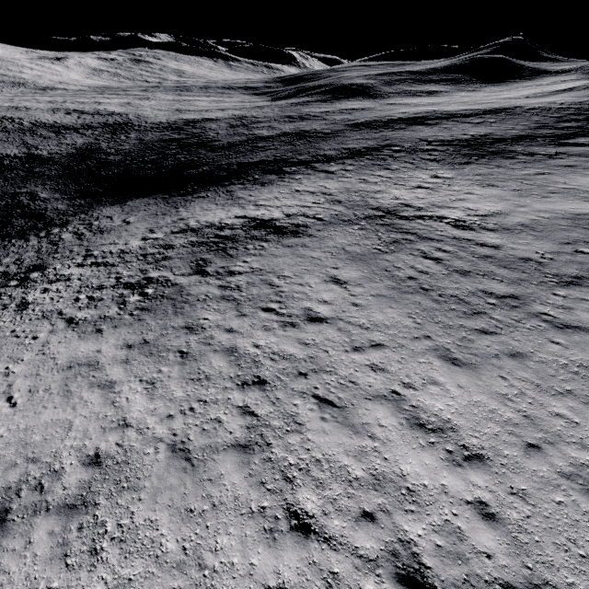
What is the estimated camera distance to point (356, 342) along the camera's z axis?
10359 mm

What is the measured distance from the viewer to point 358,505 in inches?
241

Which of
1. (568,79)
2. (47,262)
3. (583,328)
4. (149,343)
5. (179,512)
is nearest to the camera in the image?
(179,512)

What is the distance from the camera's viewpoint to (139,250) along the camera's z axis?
23.0 m

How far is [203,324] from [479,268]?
1258 cm

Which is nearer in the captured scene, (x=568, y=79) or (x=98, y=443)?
(x=98, y=443)

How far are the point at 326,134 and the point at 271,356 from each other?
4526cm

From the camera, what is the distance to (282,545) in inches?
225

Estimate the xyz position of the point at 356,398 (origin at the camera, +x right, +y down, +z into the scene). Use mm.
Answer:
(1768, 2973, 8383)

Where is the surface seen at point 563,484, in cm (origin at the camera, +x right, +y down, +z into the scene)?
(550, 388, 602)

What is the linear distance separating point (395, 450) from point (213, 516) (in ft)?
14.1

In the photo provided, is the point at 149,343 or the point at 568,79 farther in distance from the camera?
the point at 568,79

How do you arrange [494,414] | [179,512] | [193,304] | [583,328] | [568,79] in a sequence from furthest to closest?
[568,79] → [193,304] → [583,328] → [494,414] → [179,512]

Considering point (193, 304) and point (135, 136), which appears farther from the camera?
point (135, 136)

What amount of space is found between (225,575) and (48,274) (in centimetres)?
2563

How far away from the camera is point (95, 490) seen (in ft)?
23.5

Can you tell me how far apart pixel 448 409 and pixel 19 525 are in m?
10.6

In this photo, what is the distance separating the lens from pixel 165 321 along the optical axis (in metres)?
13.5

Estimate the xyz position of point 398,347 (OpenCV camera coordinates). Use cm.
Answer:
(351, 178, 991)

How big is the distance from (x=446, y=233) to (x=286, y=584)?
55.2 ft

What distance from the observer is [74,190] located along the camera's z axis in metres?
42.2

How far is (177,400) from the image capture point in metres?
9.25

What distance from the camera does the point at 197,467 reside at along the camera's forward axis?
7.29 metres
